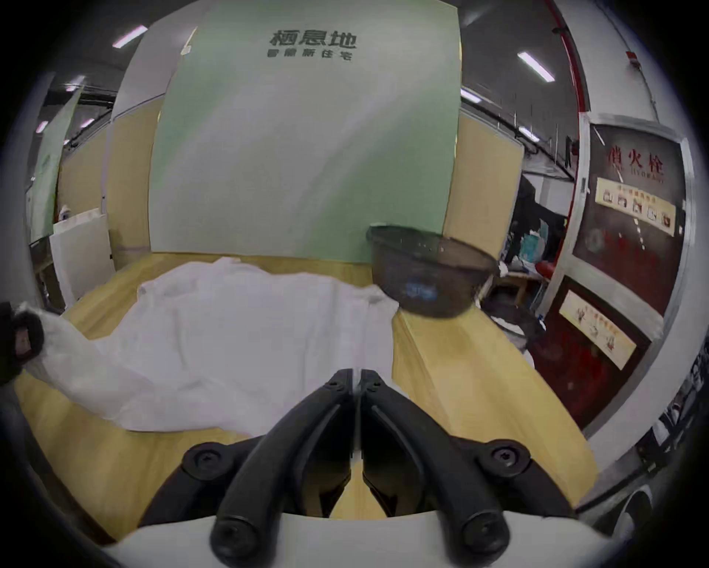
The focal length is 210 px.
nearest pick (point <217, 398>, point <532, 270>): point <217, 398>
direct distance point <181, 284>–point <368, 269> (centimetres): 55.1
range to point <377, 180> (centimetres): 62.3
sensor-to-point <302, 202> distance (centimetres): 62.1
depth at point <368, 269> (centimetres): 69.6
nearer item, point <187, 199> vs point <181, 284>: point <181, 284>
